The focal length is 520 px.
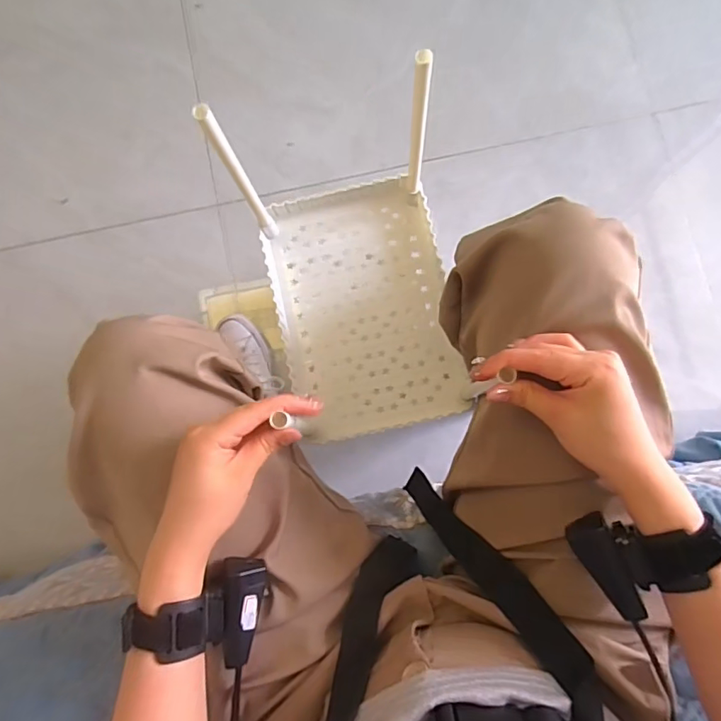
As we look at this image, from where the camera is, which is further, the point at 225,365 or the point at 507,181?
the point at 507,181

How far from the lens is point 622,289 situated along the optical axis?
398 mm

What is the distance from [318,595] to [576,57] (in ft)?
3.633

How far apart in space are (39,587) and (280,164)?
0.770 metres

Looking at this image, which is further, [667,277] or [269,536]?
[667,277]

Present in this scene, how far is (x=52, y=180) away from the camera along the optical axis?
100.0cm

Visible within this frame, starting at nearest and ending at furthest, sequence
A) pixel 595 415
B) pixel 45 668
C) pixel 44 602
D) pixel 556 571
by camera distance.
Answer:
pixel 595 415
pixel 556 571
pixel 45 668
pixel 44 602

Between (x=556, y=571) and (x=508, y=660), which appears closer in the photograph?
(x=508, y=660)

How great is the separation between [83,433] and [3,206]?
83.6cm

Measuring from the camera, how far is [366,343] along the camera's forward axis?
0.625 m

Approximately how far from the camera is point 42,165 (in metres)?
0.998

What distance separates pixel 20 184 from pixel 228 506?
0.954 m

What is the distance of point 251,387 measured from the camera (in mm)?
470

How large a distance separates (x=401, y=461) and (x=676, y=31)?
39.93 inches

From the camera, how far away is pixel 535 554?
419mm

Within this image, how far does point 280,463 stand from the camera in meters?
0.447

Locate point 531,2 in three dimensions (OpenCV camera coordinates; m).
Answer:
(0.367, -0.769, 1.126)

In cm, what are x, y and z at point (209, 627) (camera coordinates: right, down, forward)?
(-10.6, 18.7, 36.7)

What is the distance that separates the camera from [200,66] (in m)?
1.027

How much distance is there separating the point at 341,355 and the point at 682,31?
40.29 inches

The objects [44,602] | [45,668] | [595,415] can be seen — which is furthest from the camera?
[44,602]

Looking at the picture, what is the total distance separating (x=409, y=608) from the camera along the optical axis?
0.414 meters

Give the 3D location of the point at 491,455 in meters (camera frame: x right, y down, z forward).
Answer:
(0.108, 0.079, 0.433)
